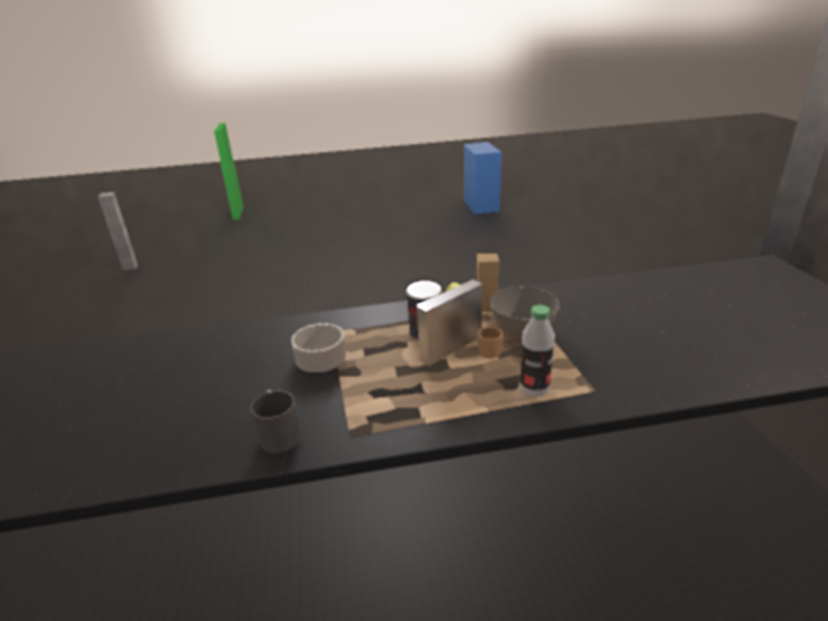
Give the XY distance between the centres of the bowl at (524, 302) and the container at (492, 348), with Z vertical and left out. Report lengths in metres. roughly 0.107 metres
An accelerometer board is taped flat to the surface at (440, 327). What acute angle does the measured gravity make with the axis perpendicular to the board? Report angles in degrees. roughly 90°
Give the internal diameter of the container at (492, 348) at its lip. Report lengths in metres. roughly 0.044 metres
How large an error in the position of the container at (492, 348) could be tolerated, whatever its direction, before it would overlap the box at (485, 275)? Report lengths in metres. roughly 0.142 metres
